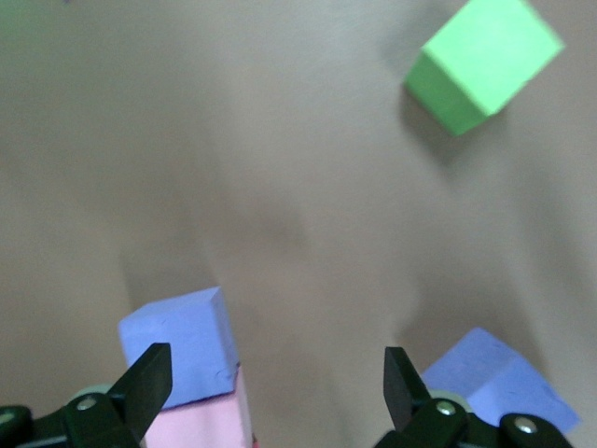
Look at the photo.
What is the current distance between the fingertips and the purple block @ (x=479, y=369), in m?
=> 0.160
What is the current distance between the fingertips and the pink block @ (x=216, y=422), in m?
=> 0.101
What is the current distance between the fingertips and the green block @ (x=496, y=44), in m?
=> 0.221
